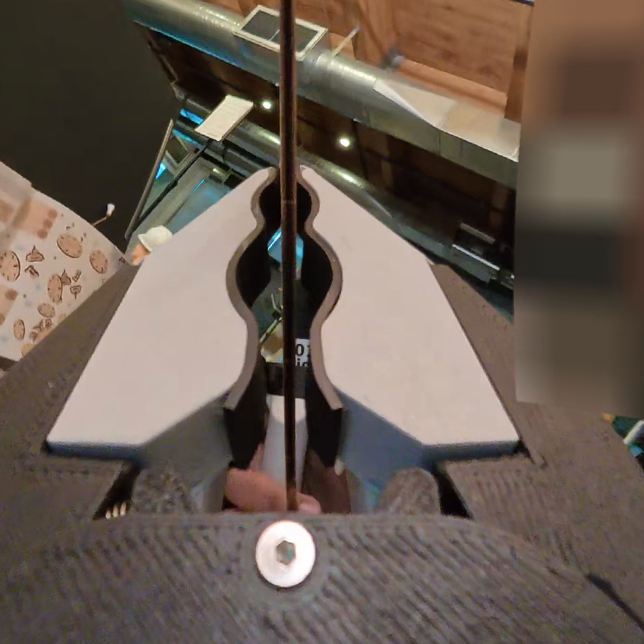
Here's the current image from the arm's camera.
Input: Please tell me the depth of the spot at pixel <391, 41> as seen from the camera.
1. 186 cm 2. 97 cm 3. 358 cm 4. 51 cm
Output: 3
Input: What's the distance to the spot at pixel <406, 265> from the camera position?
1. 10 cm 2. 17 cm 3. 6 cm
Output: 1
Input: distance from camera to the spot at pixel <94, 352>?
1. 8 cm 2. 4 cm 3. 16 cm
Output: 1
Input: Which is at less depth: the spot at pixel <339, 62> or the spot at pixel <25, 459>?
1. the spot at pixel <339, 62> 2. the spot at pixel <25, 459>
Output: 2
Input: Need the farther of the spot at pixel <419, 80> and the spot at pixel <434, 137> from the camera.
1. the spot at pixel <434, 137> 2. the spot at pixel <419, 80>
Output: 2
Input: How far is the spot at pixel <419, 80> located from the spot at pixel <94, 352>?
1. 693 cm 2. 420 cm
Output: 2
